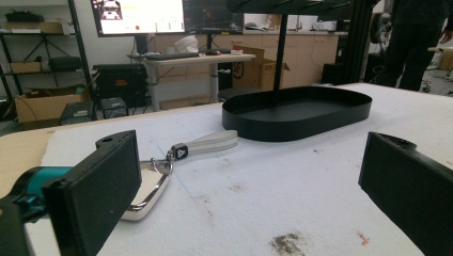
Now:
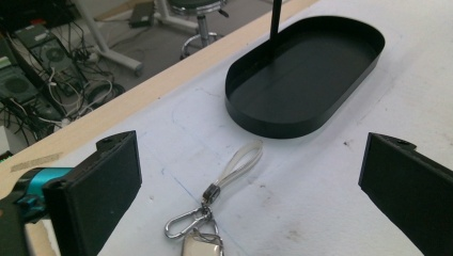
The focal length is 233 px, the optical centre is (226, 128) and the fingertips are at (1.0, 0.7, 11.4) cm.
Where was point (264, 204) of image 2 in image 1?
[220, 168]
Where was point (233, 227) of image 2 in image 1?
[185, 175]
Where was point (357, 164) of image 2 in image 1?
[320, 162]
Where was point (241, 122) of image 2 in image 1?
[228, 124]
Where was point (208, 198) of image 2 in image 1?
[174, 149]
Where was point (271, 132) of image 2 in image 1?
[251, 134]
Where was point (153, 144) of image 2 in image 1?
[153, 129]
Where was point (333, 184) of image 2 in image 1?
[291, 168]
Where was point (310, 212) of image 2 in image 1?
[259, 179]
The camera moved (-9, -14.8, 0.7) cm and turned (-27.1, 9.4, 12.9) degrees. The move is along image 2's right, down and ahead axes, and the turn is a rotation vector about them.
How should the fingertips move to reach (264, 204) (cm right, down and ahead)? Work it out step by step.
Same point in image 1: (220, 168)
Lens distortion: small
Corrected for the turn = (220, 168) rotated by (27.1, -9.4, -12.9) degrees = (177, 61)
Disparity in y = 61 - 204 = -143 px
Pixels from centre = 61 - 128 = -67 px
Depth = (focal length * move down - pixels from centre * move ahead) / disparity = (233 * (-14.8) - (-67) * 0.7) / (-143) = (-3448.4 - (-46.9)) / (-143) = -3401.5 / (-143) = 23.8 cm
Right of the camera = (x - centre x) * depth / focal length = (264 - 226) * 23.8 / 233 = 3.9 cm
Down from the camera = (y - centre y) * depth / focal length = (204 - 128) * 23.8 / 233 = 7.8 cm
Offset = (right, down, depth) - fingertips = (3.9, 7.8, 23.8) - (1.0, 0.7, 11.4) = (2.9, 7.1, 12.4) cm
If I closed now, would that point be between the fingertips? no
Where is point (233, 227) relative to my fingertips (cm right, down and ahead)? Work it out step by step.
Same point in image 1: (185, 175)
Lens distortion: small
Corrected for the turn = (185, 175) rotated by (27.1, -9.4, -12.9) degrees = (143, 76)
Disparity in y = 76 - 227 = -151 px
Pixels from centre = 76 - 128 = -52 px
Depth = (focal length * move down - pixels from centre * move ahead) / disparity = (233 * (-14.8) - (-52) * 0.7) / (-151) = (-3448.4 - (-36.4)) / (-151) = -3412 / (-151) = 22.6 cm
Right of the camera ~ 0.7 cm
Down from the camera ~ 9.8 cm
Offset = (right, down, depth) - fingertips = (0.7, 9.8, 22.6) - (1.0, 0.7, 11.4) = (-0.3, 9.1, 11.2) cm
If I closed now, would that point be between the fingertips? no
